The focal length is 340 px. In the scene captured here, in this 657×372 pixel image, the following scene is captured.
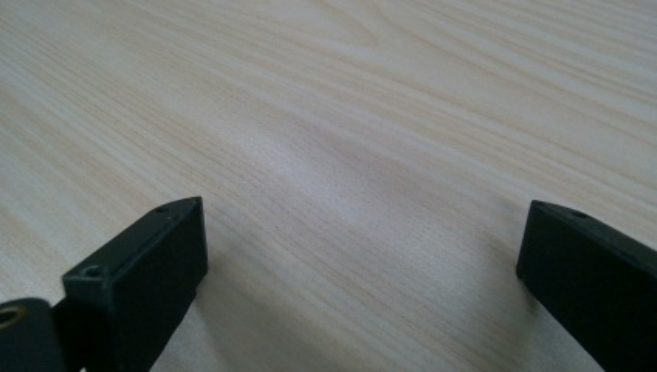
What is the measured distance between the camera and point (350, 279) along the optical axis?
0.323 feet

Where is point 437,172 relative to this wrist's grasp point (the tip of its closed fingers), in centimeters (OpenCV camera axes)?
(2.8, -1.1, 0.2)

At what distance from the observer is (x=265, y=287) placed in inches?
3.82

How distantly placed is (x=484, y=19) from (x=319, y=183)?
0.110 metres

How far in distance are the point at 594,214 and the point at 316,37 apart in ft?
0.399

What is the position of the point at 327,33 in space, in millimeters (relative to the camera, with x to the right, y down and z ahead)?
(0, -66, 145)

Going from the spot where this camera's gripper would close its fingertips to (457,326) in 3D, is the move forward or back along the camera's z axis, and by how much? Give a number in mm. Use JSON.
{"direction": "back", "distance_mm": 19}

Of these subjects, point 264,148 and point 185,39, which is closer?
point 264,148

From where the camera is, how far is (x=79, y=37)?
0.143 m

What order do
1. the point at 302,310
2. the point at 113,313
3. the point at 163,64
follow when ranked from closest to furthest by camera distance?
1. the point at 113,313
2. the point at 302,310
3. the point at 163,64

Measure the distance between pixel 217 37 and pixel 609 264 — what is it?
0.491 ft

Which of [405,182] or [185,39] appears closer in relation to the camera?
[405,182]

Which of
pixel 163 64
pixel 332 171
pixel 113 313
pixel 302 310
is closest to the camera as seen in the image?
pixel 113 313

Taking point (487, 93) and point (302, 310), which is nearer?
point (302, 310)

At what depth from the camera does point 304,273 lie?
0.099 meters

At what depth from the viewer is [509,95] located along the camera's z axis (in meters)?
0.130

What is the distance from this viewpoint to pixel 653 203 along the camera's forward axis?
0.110 m

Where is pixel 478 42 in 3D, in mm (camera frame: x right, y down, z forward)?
(64, -61, 143)

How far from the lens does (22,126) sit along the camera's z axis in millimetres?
122

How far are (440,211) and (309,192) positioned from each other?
4.3cm

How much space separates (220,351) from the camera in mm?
90

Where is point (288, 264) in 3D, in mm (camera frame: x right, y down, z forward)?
(-12, 23, 100)

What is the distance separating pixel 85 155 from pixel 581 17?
8.35 inches

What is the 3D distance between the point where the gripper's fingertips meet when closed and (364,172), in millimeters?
12

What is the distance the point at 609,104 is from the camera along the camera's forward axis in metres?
0.129

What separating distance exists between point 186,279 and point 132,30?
0.125 meters

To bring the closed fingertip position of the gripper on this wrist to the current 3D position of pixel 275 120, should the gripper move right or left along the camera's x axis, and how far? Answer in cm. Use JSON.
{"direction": "left", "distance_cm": 2.8}
